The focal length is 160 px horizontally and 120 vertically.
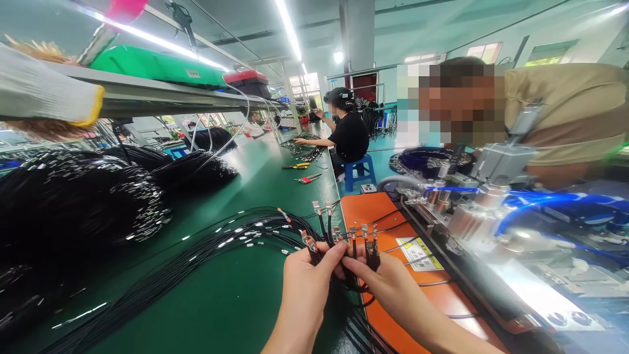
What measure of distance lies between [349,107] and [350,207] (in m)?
1.236

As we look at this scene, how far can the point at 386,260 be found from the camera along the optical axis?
18.3 cm

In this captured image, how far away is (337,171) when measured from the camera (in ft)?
6.871

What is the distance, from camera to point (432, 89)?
0.483 m

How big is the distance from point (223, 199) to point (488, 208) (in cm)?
80.3

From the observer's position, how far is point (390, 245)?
1.108 ft

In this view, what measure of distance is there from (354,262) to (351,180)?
5.378 ft

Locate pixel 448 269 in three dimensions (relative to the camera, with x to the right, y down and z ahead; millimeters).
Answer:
(231, 212, 273)

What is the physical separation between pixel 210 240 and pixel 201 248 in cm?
3.1

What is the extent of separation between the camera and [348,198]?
1.696 feet

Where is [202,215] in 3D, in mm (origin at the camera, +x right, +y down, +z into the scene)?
(-426, 184, 578)

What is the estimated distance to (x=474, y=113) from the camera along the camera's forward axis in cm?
42.8

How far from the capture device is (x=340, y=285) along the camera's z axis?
217 mm

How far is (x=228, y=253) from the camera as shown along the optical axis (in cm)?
38.1

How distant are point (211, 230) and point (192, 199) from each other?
34.8cm

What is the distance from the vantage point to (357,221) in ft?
1.383

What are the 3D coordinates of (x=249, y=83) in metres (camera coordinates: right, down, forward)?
(-0.380, -0.711, 0.876)
